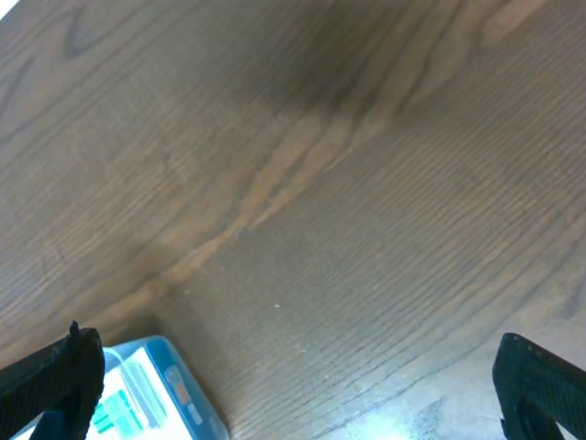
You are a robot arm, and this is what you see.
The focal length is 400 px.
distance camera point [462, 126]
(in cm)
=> 28.0 cm
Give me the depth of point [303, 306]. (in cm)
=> 30.6 cm
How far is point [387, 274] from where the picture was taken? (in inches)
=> 11.4 in
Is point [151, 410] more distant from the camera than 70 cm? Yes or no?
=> no
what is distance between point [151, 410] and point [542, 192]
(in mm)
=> 309 mm
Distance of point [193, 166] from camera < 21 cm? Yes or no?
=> no
